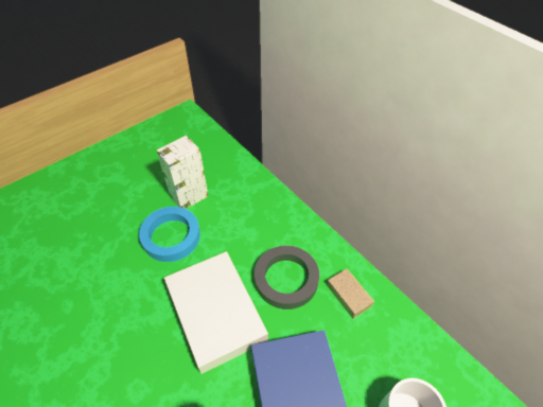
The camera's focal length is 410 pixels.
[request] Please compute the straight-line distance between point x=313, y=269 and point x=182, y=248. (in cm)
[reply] 23.7 cm.
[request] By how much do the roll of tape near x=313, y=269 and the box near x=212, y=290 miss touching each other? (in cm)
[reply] 2.2 cm.
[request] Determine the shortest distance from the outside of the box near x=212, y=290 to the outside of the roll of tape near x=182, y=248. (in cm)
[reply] 4.3 cm.
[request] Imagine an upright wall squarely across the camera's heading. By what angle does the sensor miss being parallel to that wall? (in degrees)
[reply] 52°.
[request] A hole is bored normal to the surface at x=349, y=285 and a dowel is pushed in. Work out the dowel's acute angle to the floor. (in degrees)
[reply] 90°.
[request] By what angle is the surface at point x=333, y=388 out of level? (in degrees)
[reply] 0°.
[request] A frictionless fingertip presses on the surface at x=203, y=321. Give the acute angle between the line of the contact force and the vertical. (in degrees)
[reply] 0°.
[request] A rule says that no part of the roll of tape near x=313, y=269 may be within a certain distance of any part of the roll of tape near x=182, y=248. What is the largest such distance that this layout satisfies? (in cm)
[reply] 12.4 cm.
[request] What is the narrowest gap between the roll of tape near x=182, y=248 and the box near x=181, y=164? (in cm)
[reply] 0.8 cm.
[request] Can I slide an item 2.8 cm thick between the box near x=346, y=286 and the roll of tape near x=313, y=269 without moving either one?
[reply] No.
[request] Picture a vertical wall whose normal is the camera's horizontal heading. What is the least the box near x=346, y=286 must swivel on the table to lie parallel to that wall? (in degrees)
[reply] 58°.
